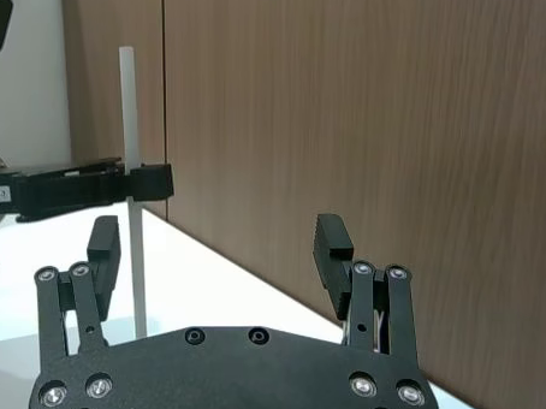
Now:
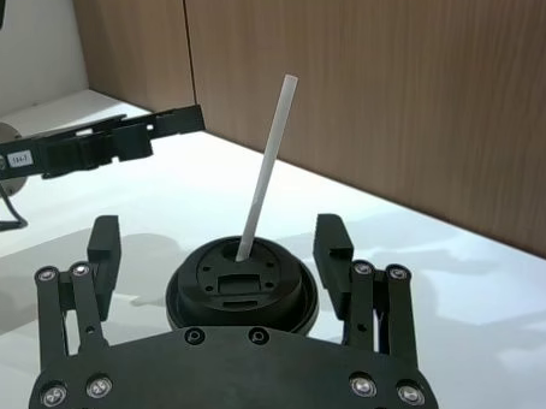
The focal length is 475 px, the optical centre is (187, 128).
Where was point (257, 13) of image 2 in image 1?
[230, 112]
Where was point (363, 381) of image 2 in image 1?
on the gripper
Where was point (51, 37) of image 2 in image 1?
[40, 107]
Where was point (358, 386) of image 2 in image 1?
on the gripper
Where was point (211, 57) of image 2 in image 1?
[184, 148]
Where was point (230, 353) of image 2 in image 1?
on the gripper
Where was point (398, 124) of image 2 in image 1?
[355, 245]
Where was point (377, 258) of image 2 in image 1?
hidden
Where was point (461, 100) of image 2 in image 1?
[416, 230]
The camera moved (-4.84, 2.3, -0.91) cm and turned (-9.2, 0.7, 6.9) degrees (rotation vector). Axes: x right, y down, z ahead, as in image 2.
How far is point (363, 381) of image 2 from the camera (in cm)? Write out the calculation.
Match in image 1: it moves with the camera, so can't triangulate
Depth by eye ≈ 11.1 cm
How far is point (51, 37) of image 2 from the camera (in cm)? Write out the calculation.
Match in image 1: (40, 107)
Lens distortion: small
Corrected for the turn = (40, 107) rotated by (9.2, -0.7, -6.9) degrees = (25, 48)
Parallax in x = 25 - 51 = -26 px
Pixels from centre = 25 - 187 = -162 px
Depth = (focal length × move right - pixels from centre × move ahead) / parallax = (475 × (-4.84) - (-162) × (-0.91)) / (-26) = (-2299 - 147.42) / (-26) = -2446.42 / (-26) = 94.1 cm
